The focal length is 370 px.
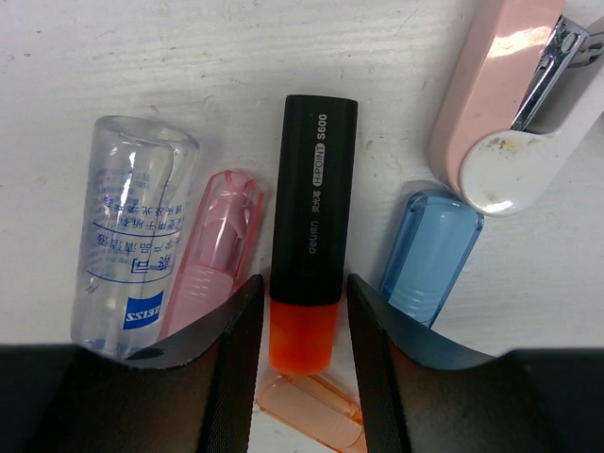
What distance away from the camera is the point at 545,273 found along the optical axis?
0.484 ft

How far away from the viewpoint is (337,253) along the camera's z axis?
133mm

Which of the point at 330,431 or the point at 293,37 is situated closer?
the point at 293,37

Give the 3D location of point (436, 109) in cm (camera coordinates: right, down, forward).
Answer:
(4.4, -4.2, 12.8)

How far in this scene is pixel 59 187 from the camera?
0.142m

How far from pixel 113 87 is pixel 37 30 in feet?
0.094

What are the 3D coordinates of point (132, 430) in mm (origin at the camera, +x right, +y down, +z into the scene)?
(-22, 24, 45)

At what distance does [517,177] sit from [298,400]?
0.119 metres

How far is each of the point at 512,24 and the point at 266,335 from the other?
0.137 meters

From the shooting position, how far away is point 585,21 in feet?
0.377

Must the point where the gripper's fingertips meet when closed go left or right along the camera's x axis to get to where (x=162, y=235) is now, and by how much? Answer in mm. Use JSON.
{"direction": "left", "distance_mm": 47}

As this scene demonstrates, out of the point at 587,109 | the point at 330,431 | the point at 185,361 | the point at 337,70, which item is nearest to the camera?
the point at 185,361

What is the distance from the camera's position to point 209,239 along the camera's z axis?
0.134m

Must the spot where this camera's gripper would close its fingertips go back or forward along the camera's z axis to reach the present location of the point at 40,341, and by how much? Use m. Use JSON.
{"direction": "forward", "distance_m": 0.018}

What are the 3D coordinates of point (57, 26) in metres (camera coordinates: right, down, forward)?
(-0.084, -0.068, 0.122)

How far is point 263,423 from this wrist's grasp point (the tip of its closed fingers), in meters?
0.084

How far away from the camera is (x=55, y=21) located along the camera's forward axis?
0.122 m

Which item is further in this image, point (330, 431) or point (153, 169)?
point (330, 431)

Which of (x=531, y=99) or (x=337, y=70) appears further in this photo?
(x=337, y=70)

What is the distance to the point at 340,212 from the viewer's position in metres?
0.130

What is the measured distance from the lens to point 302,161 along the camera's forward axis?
12.2 centimetres

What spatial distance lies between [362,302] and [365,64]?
78 millimetres

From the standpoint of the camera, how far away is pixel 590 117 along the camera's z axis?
102 mm

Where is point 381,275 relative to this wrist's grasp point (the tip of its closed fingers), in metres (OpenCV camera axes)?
(0.031, -0.001, 0.000)

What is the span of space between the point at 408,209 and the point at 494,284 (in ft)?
0.171

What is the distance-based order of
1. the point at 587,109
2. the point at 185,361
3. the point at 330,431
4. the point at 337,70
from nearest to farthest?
the point at 185,361 < the point at 587,109 < the point at 337,70 < the point at 330,431

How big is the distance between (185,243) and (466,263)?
0.366 ft
